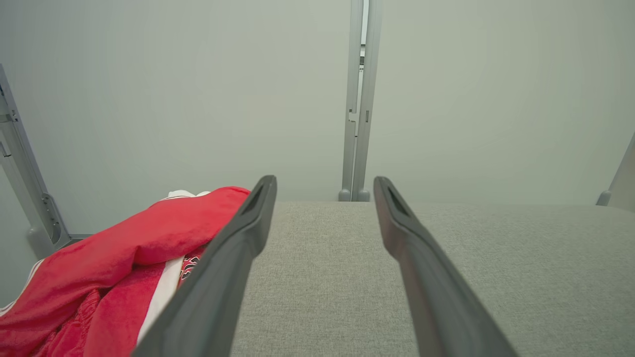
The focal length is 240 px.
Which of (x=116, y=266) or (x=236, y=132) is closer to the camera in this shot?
(x=116, y=266)

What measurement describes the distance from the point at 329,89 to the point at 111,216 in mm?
866

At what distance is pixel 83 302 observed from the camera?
219 millimetres

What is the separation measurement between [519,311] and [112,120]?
3.289ft

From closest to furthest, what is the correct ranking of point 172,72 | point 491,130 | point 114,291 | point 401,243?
point 401,243
point 114,291
point 172,72
point 491,130

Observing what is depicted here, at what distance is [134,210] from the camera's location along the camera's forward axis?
82.1 cm

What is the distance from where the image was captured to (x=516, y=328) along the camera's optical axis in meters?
0.23

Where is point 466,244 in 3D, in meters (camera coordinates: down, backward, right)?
(0.109, -0.357, 0.220)

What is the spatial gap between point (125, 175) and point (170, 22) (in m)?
0.49

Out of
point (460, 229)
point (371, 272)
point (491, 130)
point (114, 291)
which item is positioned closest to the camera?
point (114, 291)

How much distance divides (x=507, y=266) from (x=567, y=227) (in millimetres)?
214

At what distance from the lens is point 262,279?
295 millimetres

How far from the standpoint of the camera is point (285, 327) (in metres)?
0.24

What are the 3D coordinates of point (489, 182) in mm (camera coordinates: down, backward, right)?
(40, -836, 598)

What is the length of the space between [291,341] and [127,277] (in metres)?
0.19

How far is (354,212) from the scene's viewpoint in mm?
449

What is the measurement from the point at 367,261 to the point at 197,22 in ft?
2.34

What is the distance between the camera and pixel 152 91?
0.69m

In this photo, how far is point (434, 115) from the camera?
29.30 inches

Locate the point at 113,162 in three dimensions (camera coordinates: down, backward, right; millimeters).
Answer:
(-27, -757, -657)

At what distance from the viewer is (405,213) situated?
87 mm

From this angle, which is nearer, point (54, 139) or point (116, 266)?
point (116, 266)

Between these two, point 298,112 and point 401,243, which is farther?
point 298,112
